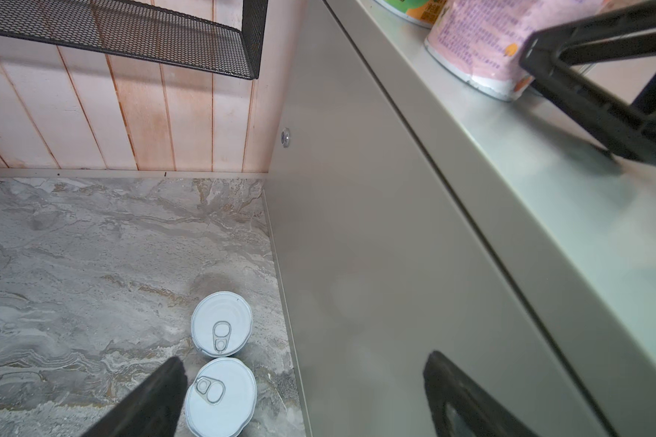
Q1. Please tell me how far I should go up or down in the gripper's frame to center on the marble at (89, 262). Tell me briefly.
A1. Go 0.118 meters down.

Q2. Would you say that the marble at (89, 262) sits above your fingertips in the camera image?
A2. Yes.

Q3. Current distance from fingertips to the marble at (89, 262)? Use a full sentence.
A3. The distance separating the marble at (89, 262) from the fingertips is 0.409 meters.

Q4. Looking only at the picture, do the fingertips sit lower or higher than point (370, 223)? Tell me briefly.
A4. The fingertips are lower in the picture.

